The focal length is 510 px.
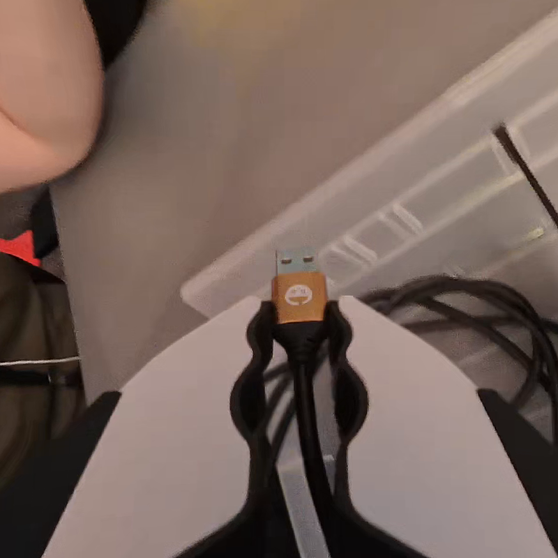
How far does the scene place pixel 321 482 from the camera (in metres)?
0.120

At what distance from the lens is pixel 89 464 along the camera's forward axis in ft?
0.259

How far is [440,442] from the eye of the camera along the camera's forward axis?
0.080 m

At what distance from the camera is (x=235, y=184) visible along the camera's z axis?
37.3 cm

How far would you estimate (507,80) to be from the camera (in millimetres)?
161

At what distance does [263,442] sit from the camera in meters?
0.254

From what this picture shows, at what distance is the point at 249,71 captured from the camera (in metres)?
0.393

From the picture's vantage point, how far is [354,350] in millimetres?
104

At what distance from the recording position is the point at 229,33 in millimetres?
419
